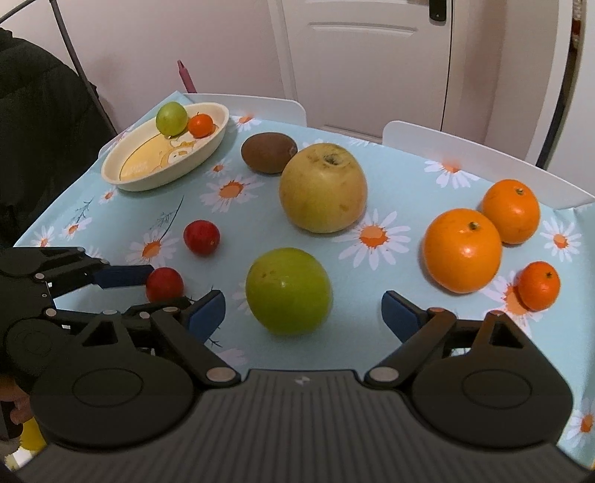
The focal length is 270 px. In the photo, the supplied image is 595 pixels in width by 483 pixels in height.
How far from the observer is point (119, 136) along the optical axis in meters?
0.370

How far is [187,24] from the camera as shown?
0.757 m

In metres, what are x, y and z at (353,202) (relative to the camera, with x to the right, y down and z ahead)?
(0.039, -0.019, 0.202)

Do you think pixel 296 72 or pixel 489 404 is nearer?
pixel 489 404

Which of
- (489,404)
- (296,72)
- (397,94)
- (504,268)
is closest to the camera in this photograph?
(489,404)

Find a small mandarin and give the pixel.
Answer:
(539, 286)

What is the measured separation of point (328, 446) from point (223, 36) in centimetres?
125.0

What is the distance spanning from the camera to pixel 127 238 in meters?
0.261

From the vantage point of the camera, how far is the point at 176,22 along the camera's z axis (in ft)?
2.338

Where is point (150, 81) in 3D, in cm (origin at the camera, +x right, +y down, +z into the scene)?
(-52.3, -50.6, 75.9)

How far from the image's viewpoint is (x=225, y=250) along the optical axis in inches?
9.18

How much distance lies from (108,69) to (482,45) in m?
1.277

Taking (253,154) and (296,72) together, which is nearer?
(253,154)

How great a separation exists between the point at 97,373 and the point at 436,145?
0.314m

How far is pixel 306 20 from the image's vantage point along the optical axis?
1.006m

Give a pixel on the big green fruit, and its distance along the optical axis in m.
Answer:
(288, 291), 0.147 m

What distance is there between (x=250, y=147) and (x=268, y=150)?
1.03 inches

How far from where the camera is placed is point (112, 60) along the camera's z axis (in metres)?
0.599

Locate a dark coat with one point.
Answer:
(37,130)

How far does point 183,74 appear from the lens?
53.5cm
